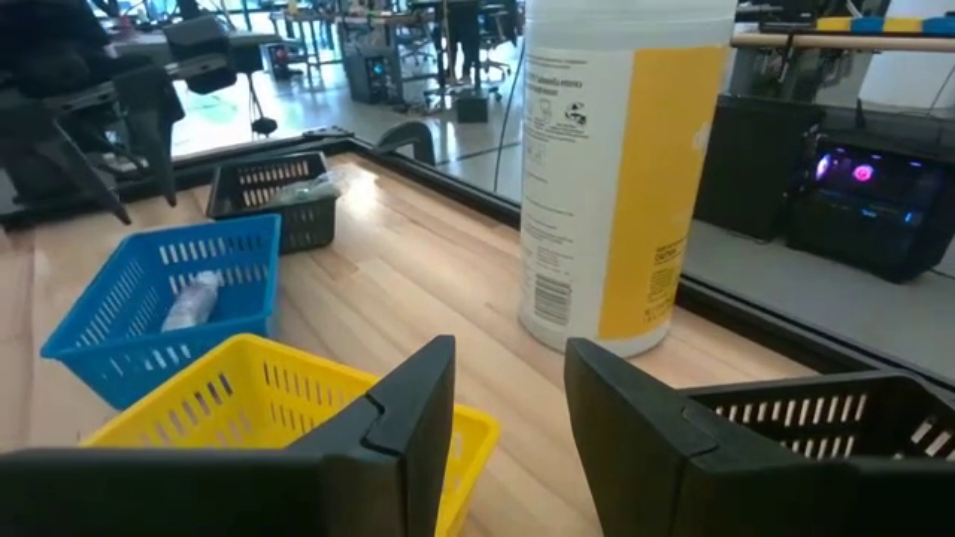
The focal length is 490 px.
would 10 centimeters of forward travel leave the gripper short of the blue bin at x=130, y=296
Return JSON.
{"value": true}

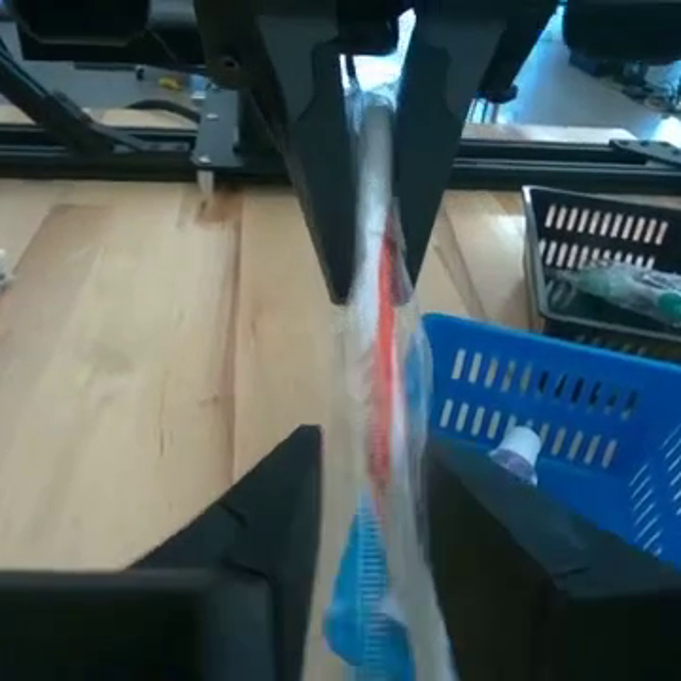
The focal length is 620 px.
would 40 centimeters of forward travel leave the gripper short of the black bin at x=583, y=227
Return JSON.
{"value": false}

